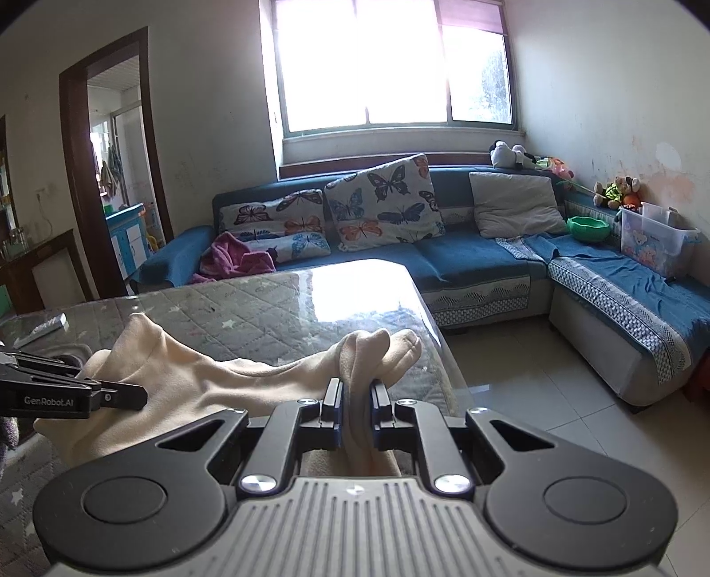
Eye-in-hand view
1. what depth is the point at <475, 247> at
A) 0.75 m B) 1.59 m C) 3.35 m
B)
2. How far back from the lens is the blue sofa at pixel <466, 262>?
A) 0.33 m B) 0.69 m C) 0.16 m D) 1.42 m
D)
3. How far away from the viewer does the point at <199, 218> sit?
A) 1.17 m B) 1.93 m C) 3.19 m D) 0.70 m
B)
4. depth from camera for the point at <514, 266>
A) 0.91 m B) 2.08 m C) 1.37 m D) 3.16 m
C)
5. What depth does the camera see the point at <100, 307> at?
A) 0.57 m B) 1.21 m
A)
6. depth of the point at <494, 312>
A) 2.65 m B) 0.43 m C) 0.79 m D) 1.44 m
D)
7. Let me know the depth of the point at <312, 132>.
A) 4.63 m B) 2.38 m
B)
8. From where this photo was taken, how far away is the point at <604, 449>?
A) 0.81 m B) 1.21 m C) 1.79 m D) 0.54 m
A)
